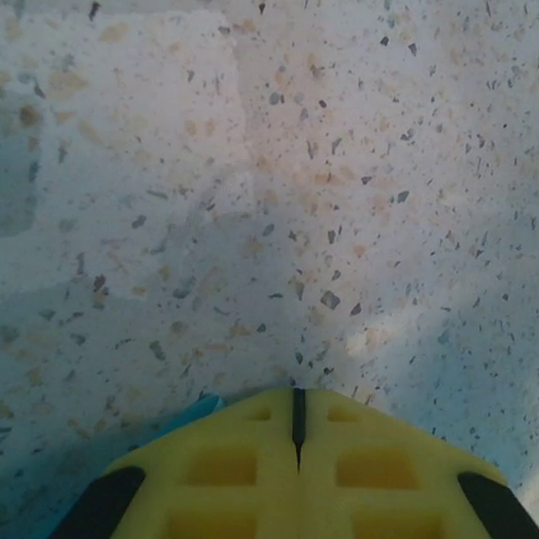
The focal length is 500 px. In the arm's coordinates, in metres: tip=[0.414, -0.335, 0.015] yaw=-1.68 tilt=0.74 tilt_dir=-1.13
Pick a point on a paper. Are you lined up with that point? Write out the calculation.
Paper: at (190, 415)
Spot straight below the gripper: (289, 408)
Gap right in the image ≈ -0.021 m
Gap up in the image ≈ 0.005 m
Image right, in the arm's axes = (cos(yaw), sin(yaw)) = (cos(-1.68), sin(-1.68)) = (-0.109, -0.994)
Image up, in the arm's axes = (-sin(yaw), cos(yaw)) = (0.994, -0.109)
Move = gap right × image right + gap up × image up = -0.021 × (-0.109, -0.994) + 0.005 × (0.994, -0.109) = (0.007, 0.020) m
New position = tip + move = (0.414, -0.335) + (0.007, 0.020) = (0.421, -0.315) m
Distance to move = √(0.007² + 0.020²) = 0.021 m
Lined up (within 0.02 m)? 0.021 ≥ 0.02, so no
